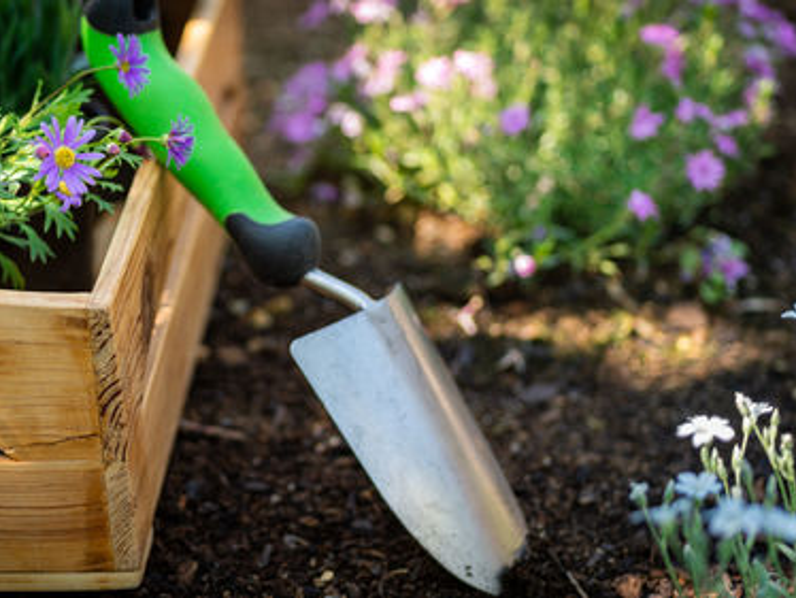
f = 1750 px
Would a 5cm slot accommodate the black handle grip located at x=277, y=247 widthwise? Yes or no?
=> yes
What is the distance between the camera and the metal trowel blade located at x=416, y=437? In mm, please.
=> 876mm
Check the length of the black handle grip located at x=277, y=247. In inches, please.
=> 1.9in
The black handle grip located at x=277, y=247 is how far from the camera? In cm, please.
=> 87.5cm
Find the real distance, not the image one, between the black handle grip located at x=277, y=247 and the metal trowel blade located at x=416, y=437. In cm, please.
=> 11.7cm
